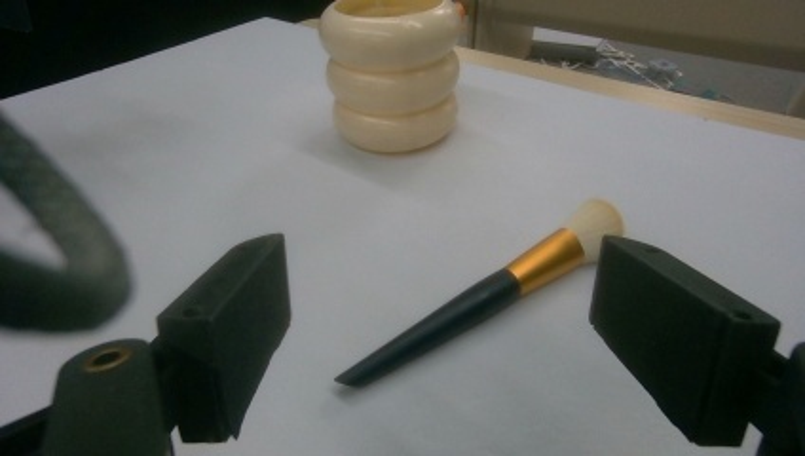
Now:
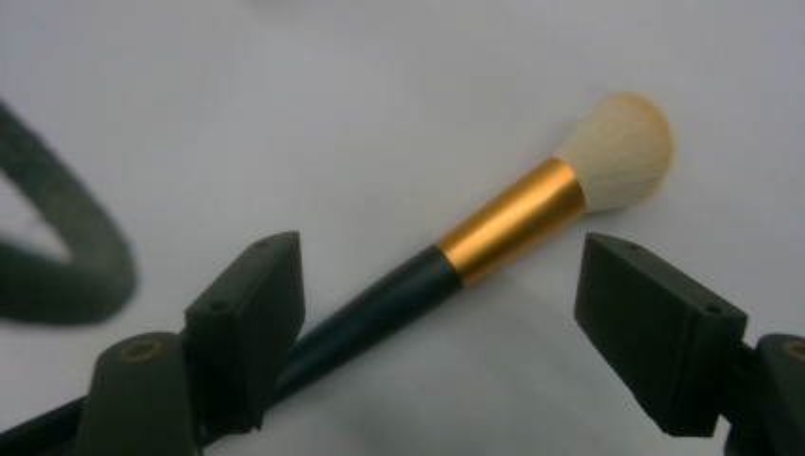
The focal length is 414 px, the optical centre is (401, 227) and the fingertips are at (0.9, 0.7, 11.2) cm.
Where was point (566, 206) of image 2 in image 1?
[575, 252]
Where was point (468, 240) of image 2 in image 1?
[523, 265]
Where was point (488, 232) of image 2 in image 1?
[533, 261]
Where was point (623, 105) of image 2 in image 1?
[596, 204]
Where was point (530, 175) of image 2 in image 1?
[552, 236]
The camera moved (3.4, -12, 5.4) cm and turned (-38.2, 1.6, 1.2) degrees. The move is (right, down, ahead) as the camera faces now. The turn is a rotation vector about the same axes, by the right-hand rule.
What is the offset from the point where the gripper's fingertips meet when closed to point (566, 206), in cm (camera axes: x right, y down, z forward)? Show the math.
Same point in image 1: (575, 252)
Lens distortion: small
Corrected for the turn = (575, 252) rotated by (38.2, -1.6, -1.2) degrees = (594, -63)
Parallax in y = -63 - 206 = -269 px
Pixels from centre = -63 - 227 = -290 px
Depth = (focal length · move down - pixels from centre · move ahead) / parallax = (414 · (-12) - (-290) · 5.4) / (-269) = (-4968 - (-1566)) / (-269) = -3402 / (-269) = 12.6 cm
Right of the camera = (x - centre x) · depth / focal length = (566 - 401) · 12.6 / 414 = 5.0 cm
Down from the camera = (y - centre y) · depth / focal length = (206 - 227) · 12.6 / 414 = -0.6 cm
From the fingertips = (right, down, depth) - fingertips = (5.0, -0.6, 12.6) - (0.9, 0.7, 11.2) = (4.1, -1.3, 1.4) cm
Would the fingertips close on that exact spot? no
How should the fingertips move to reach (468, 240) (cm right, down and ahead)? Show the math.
Same point in image 1: (523, 265)
Lens distortion: small
Corrected for the turn = (523, 265) rotated by (38.2, -1.6, -1.2) degrees = (529, -44)
Parallax in y = -44 - 240 = -284 px
Pixels from centre = -44 - 227 = -271 px
Depth = (focal length · move down - pixels from centre · move ahead) / parallax = (414 · (-12) - (-271) · 5.4) / (-284) = (-4968 - (-1463.4)) / (-284) = -3504.6 / (-284) = 12.3 cm
Right of the camera = (x - centre x) · depth / focal length = (468 - 401) · 12.3 / 414 = 2.0 cm
Down from the camera = (y - centre y) · depth / focal length = (240 - 227) · 12.3 / 414 = 0.4 cm
From the fingertips = (right, down, depth) - fingertips = (2.0, 0.4, 12.3) - (0.9, 0.7, 11.2) = (1.1, -0.3, 1.1) cm
Would the fingertips close on that exact spot? maybe
